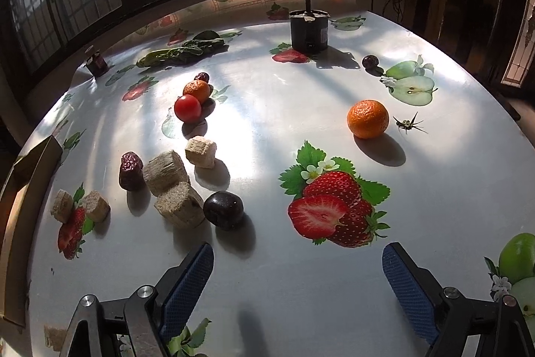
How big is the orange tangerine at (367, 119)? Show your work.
Actual span ≈ 3.3 cm
Edge pixels: (356, 102), (379, 136)
Apparent span = √((379 - 356)² + (136 - 102)²) = 41 px
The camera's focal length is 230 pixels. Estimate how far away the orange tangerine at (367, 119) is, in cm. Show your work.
Distance from the camera = focal length · actual span / apparent span = 230 · 3.3 / 41 = 18.5 cm
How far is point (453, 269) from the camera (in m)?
0.12
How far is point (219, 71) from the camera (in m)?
0.29
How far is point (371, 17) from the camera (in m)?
0.37
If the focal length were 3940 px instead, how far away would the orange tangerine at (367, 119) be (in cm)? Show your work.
Distance from the camera = focal length · actual span / apparent span = 3940 · 3.3 / 41 = 317.1 cm
